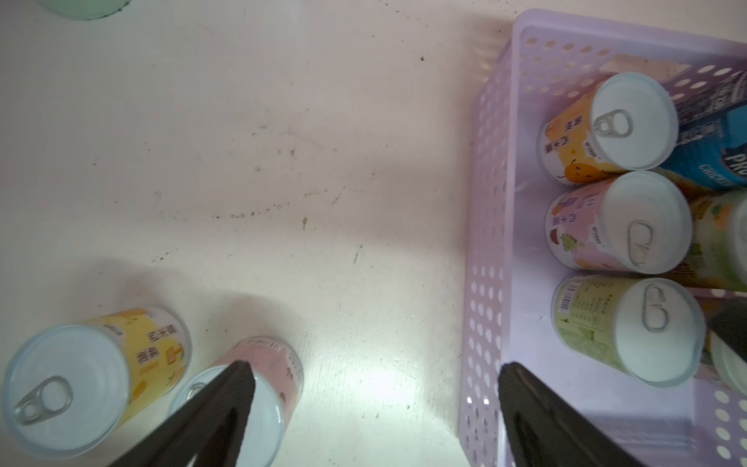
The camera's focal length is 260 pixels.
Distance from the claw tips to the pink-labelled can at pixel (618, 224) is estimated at 8.8 inches.
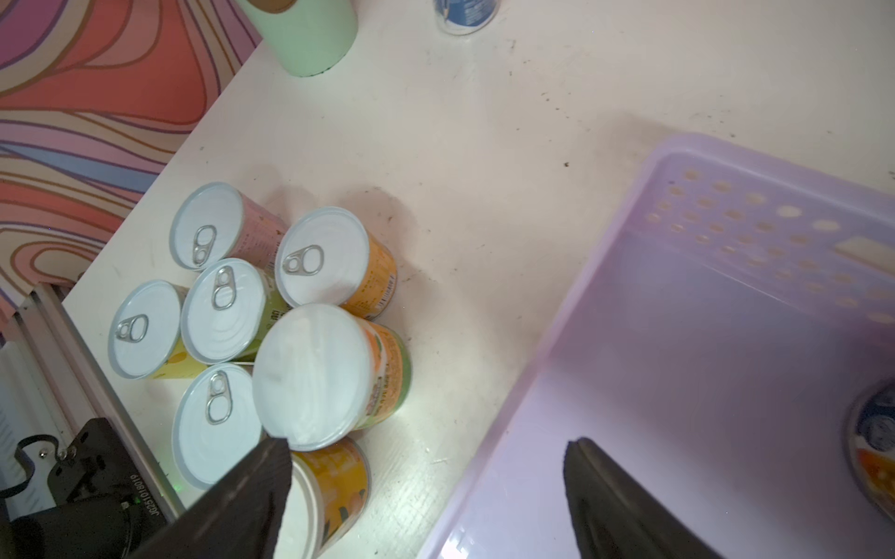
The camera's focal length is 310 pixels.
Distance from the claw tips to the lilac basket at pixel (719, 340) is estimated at 8.7 inches.
